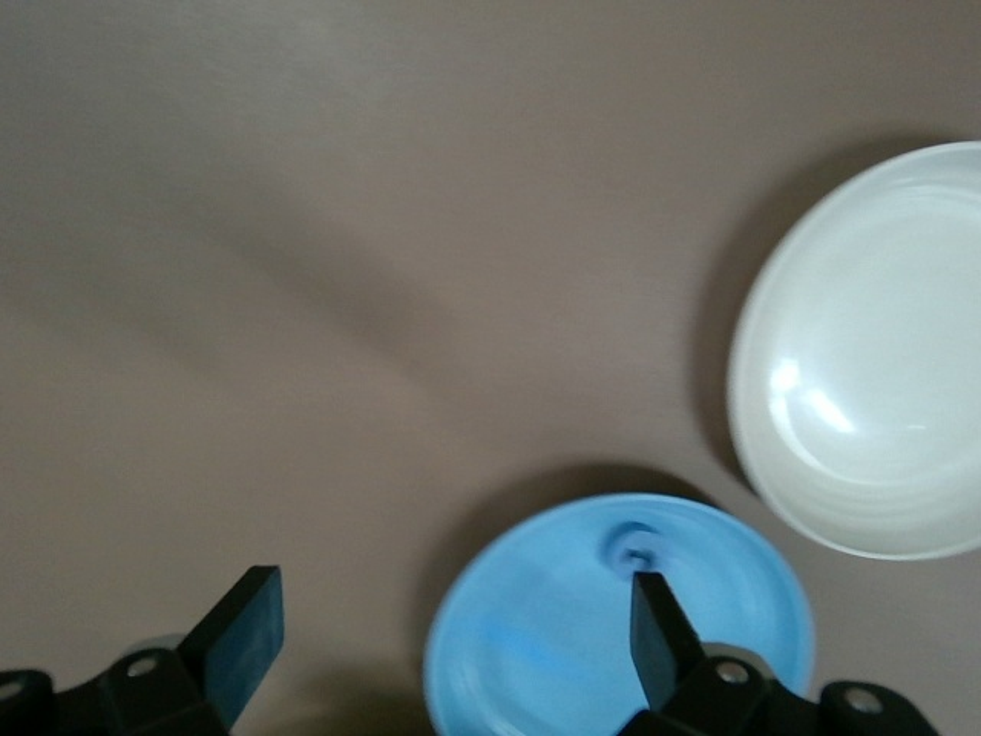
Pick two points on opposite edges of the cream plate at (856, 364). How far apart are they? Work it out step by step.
True size ≈ 18.4 cm
Edges: (854, 178), (854, 552)
Size in the image = 552 − 178 = 374 px
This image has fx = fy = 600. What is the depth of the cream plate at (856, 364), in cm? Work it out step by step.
Distance from the camera = focal length × true size ÷ size in the image = 600 × 18.4 ÷ 374 = 29.5 cm
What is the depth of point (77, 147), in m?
0.257
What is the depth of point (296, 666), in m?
0.322
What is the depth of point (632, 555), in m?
0.306
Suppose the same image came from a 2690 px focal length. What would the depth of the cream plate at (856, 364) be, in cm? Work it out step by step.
Distance from the camera = focal length × true size ÷ size in the image = 2690 × 18.4 ÷ 374 = 132.3 cm
